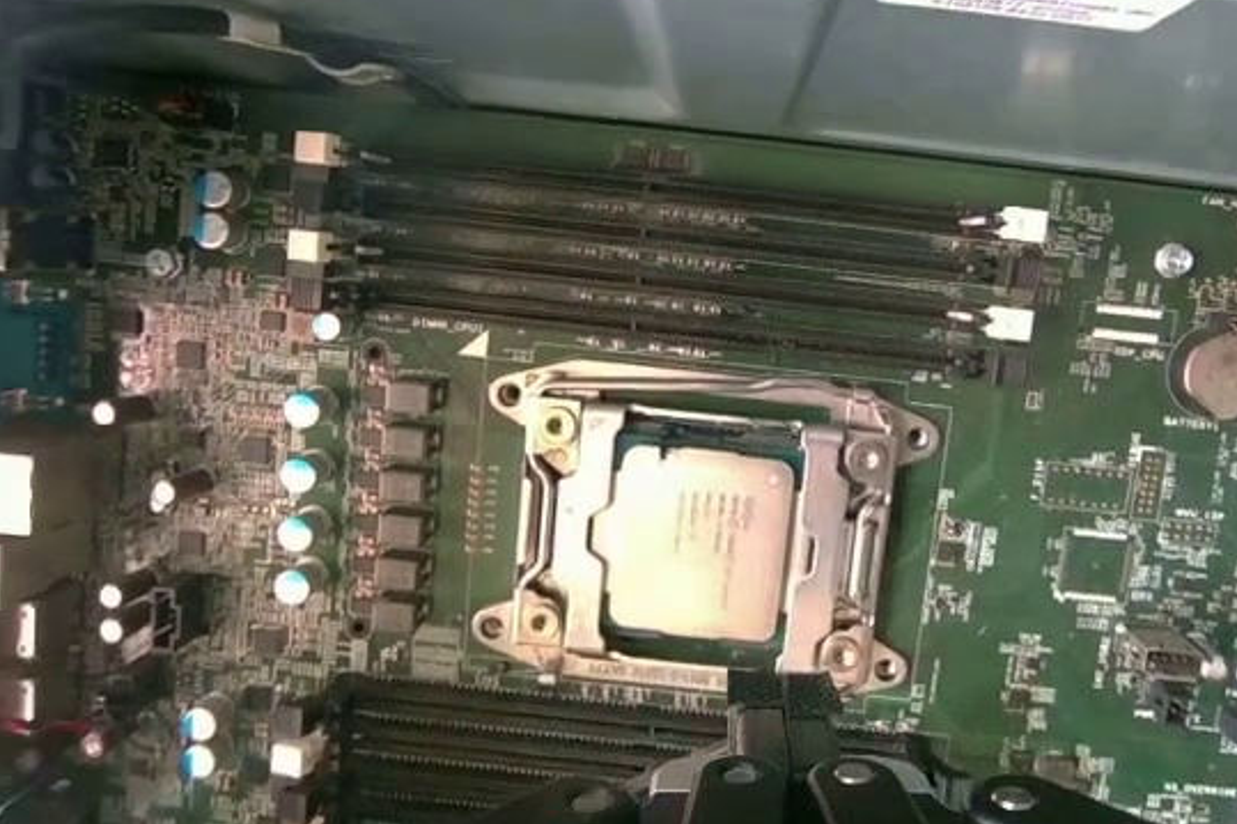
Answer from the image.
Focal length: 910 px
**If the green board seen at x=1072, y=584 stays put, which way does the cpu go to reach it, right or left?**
Right

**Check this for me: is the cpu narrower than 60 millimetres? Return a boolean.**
True

